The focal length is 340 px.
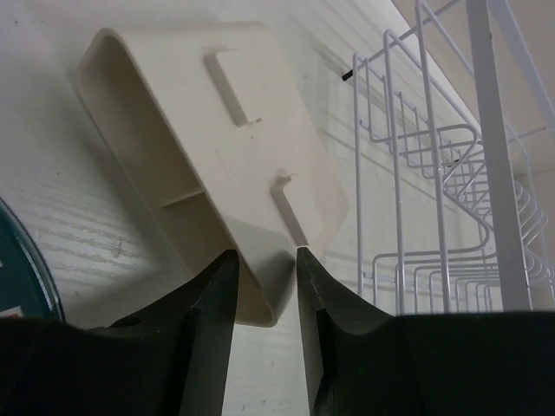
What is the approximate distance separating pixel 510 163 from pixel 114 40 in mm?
172

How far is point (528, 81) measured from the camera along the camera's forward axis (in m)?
0.31

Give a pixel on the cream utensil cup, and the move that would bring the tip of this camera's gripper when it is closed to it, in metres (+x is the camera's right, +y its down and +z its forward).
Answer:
(217,147), offset (-0.019, -0.044, -0.016)

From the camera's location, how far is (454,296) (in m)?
0.38

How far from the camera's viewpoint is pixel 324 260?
236 millimetres

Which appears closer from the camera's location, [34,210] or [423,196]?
[34,210]

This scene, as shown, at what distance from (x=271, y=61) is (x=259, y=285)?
11.3cm

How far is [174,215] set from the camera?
15.1 centimetres

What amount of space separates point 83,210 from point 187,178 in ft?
0.14

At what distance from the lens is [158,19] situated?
17.2cm

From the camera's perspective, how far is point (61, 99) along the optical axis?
0.14 m

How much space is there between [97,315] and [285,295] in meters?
0.07

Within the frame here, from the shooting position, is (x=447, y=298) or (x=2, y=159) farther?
(x=447, y=298)

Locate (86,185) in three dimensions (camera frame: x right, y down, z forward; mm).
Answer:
(-77, -10, 136)

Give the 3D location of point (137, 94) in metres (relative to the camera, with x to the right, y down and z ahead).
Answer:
(-0.057, -0.047, 0.136)

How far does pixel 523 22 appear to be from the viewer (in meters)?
0.41

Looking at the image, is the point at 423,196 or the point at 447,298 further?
the point at 423,196

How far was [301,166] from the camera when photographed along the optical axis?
0.567ft
